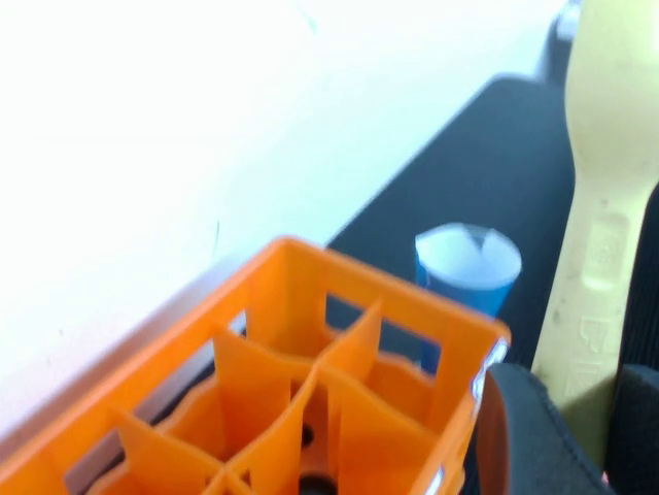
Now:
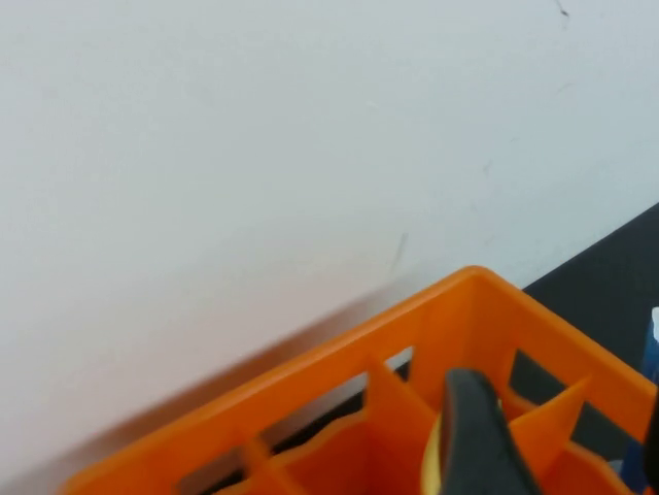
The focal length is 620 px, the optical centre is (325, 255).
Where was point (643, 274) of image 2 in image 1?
[404, 206]
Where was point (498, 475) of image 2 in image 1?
on the gripper
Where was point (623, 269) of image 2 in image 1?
[389, 205]
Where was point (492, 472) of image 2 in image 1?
on the gripper
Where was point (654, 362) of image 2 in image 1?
[423, 270]
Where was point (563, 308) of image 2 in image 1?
[351, 249]
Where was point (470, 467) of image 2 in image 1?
on the gripper
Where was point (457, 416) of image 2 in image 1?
on the gripper
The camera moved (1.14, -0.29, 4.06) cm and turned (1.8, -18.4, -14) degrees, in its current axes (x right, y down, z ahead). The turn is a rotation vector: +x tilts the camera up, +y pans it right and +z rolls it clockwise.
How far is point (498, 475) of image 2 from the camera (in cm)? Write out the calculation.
In image 1: it moves with the camera, so can't triangulate
Depth by eye ≈ 7.7 cm
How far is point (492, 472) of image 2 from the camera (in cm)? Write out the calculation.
In image 1: it moves with the camera, so can't triangulate
Depth by eye ≈ 7.7 cm
